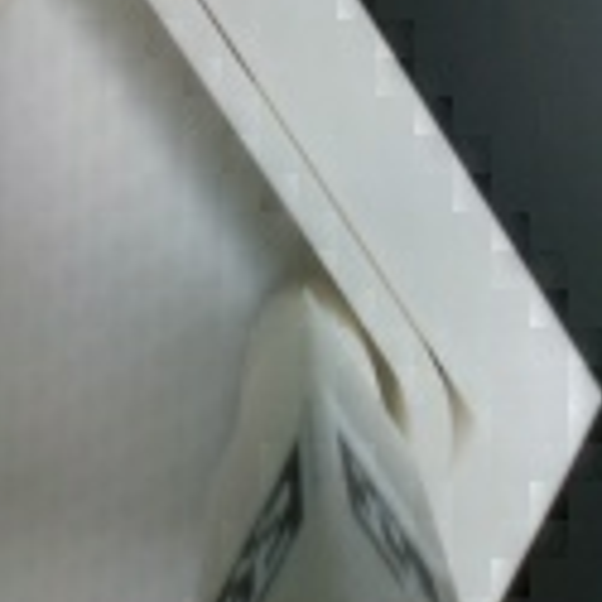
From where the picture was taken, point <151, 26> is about 7.1 inches away.
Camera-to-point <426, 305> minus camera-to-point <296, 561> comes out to 2.8 inches.
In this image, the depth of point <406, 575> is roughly 3.9 inches.
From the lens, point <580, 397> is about 6.5 inches away.
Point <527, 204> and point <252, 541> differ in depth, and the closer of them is point <252, 541>.
